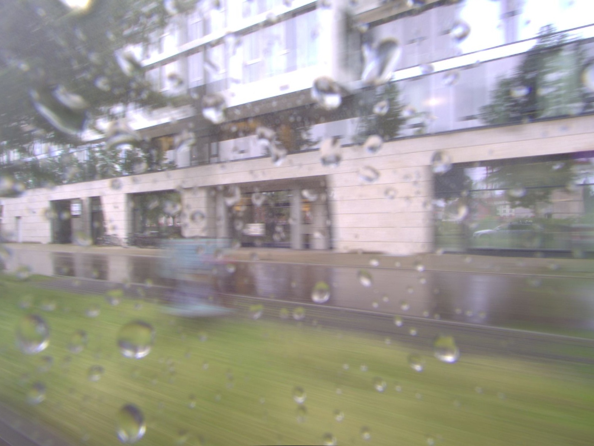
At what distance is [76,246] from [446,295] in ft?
83.5

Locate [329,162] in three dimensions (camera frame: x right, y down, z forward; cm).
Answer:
(152, -274, 1736)

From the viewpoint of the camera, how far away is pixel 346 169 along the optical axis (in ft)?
55.3

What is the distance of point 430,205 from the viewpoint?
1516cm

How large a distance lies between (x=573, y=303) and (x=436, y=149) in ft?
29.9

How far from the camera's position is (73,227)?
92.6 ft

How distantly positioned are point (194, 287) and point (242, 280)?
18.9 ft

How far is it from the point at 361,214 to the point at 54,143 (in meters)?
11.8

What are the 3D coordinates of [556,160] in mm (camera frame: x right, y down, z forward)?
(9089, -2103, 12885)

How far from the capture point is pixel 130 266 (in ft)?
85.8

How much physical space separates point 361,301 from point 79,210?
23117 millimetres

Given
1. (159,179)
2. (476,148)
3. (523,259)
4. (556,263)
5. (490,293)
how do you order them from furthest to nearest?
1. (159,179)
2. (476,148)
3. (523,259)
4. (556,263)
5. (490,293)

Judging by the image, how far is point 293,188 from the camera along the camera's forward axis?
21.1 m

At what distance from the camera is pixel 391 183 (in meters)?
15.8

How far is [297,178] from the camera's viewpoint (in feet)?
62.4

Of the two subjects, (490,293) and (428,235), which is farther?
(428,235)

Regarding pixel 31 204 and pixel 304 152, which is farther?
pixel 31 204

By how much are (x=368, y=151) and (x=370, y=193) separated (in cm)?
179

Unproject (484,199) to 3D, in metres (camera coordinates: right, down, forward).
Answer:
(7.39, -0.90, 14.42)

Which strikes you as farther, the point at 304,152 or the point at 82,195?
the point at 82,195

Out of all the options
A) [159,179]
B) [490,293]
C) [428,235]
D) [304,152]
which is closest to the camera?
[490,293]

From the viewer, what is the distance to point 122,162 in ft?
86.6

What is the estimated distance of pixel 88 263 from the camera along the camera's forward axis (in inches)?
1125
